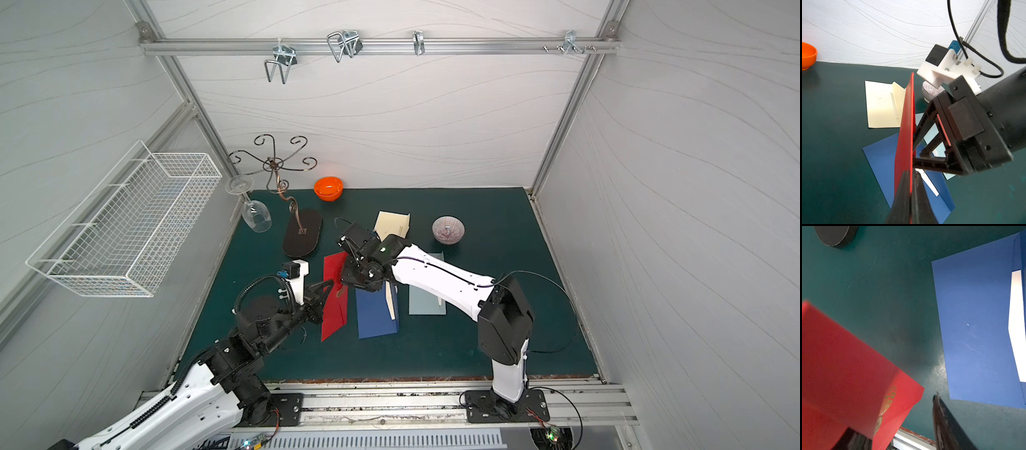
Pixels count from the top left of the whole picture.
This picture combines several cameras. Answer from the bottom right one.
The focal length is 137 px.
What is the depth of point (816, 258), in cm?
34.0
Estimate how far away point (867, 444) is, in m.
0.08
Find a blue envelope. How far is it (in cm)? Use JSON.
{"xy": [976, 325], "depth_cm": 20.2}
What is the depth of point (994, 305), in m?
0.19
